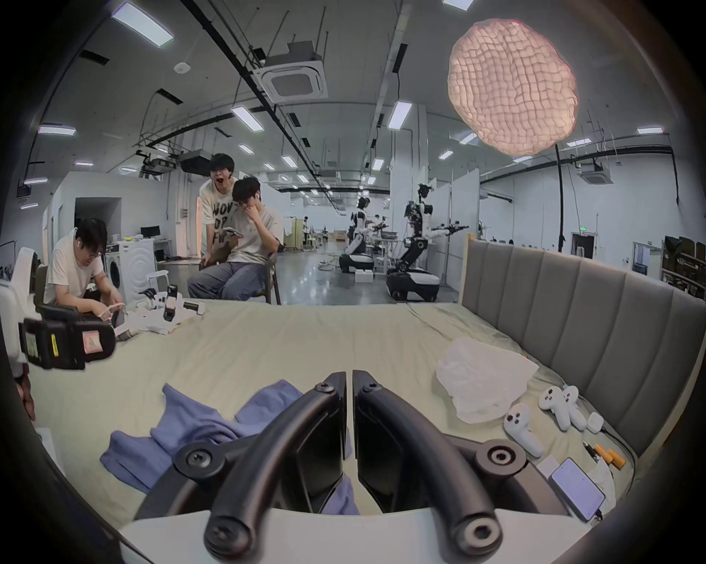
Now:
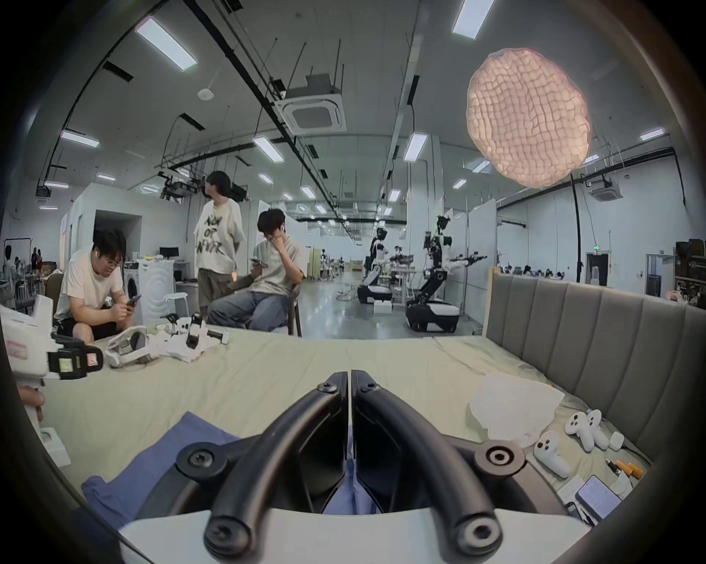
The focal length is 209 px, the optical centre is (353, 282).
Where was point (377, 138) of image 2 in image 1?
[360, 106]
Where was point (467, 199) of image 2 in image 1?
[453, 170]
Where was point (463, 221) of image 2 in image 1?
[446, 191]
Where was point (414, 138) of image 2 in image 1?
[398, 106]
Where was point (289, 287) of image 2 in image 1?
[265, 256]
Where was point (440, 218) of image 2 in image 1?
[422, 186]
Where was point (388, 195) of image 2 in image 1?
[372, 164]
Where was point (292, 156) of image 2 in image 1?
[272, 125]
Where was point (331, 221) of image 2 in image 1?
[314, 191]
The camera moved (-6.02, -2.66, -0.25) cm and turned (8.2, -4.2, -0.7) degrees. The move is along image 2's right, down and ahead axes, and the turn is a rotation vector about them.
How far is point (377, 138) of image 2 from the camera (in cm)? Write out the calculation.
Match in image 1: (360, 106)
Lens distortion: too large to triangulate
Estimated depth: about 548.1 cm
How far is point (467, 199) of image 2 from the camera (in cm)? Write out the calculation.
Match in image 1: (453, 170)
Lens distortion: too large to triangulate
Estimated depth: about 669.9 cm
